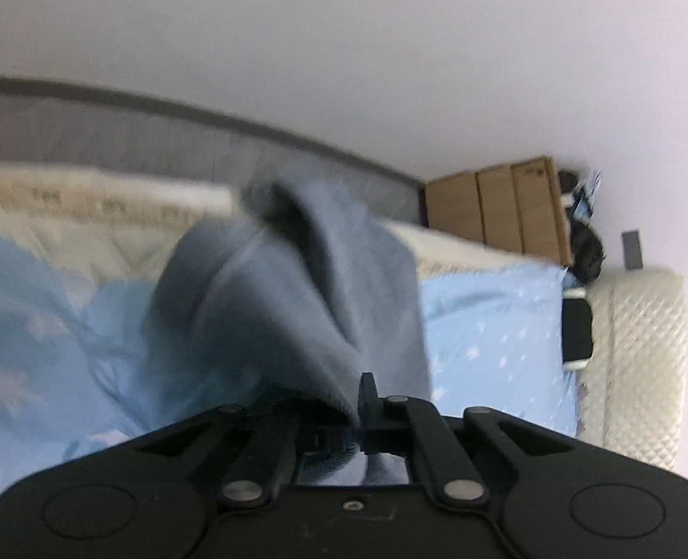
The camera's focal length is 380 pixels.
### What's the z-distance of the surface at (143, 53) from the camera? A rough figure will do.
54 centimetres.

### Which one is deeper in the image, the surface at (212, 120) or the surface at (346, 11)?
The surface at (212, 120).

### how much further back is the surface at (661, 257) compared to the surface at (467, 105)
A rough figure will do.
30 centimetres.

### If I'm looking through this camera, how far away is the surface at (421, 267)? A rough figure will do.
51 centimetres.

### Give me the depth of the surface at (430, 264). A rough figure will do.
53 centimetres.

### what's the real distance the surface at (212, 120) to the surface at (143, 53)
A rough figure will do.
29 centimetres.

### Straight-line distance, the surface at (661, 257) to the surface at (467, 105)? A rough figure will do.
110 centimetres.

